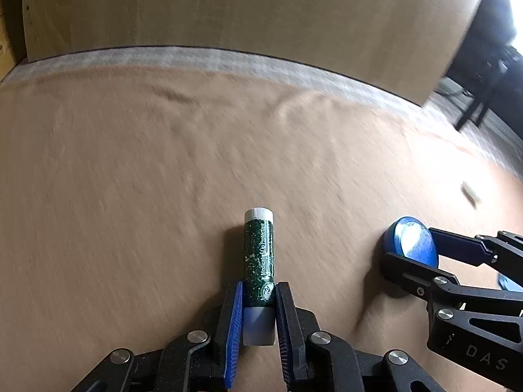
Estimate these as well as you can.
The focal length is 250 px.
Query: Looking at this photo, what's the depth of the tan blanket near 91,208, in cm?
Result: I'd estimate 12.9 cm.
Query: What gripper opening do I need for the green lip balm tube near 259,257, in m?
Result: Probably around 0.014 m.
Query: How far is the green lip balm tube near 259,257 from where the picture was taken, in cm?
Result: Depth: 12.2 cm.
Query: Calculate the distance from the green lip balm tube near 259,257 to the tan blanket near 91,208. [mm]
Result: Around 104 mm.
